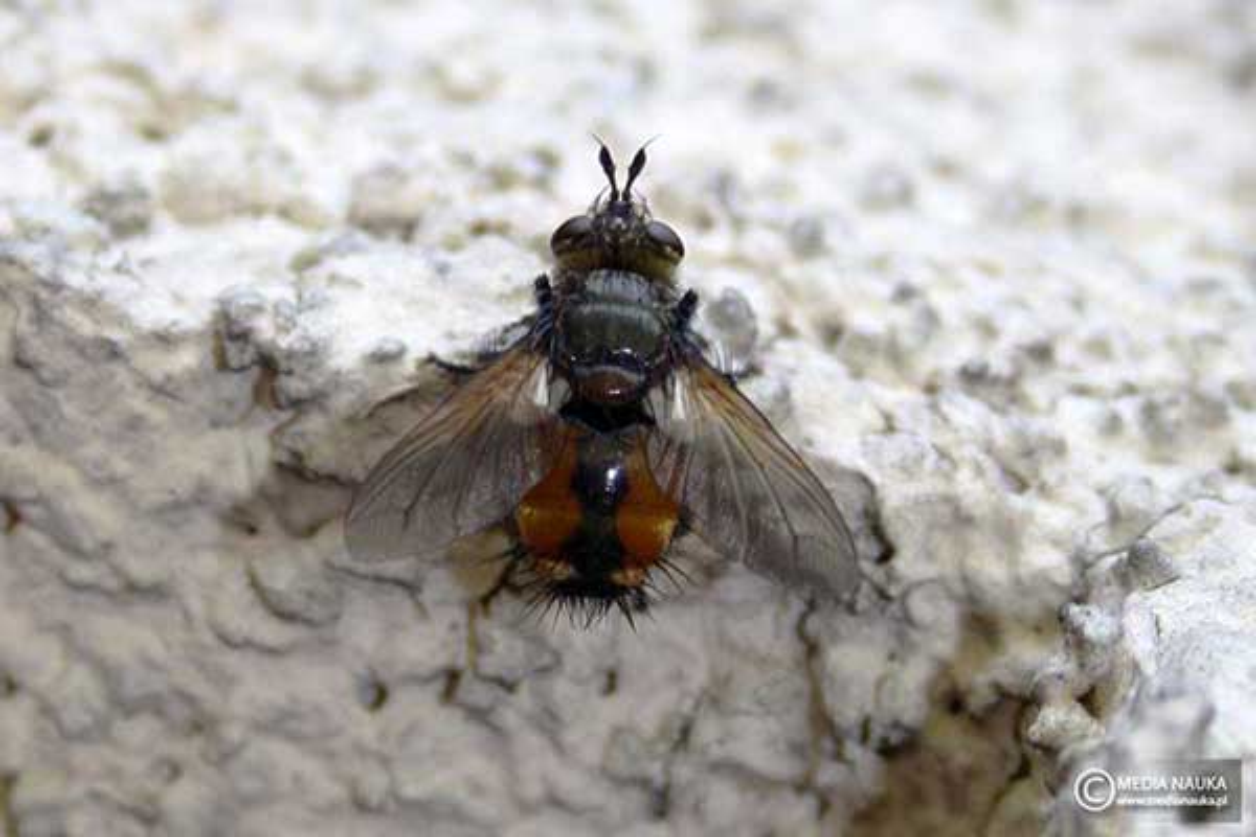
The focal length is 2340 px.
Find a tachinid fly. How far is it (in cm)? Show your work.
Position in the image: (606, 440)
Endpoints: (425, 419), (819, 482)
Size in pixels = √((819 - 425)² + (482 - 419)²) = 399 px
Actual size ≈ 1.0 cm
Distance = focal length × actual size / size in pixels = 2340 × 1.0 / 399 = 5.9 cm
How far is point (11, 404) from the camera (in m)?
0.062
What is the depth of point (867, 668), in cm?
6.3
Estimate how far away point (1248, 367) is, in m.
0.072
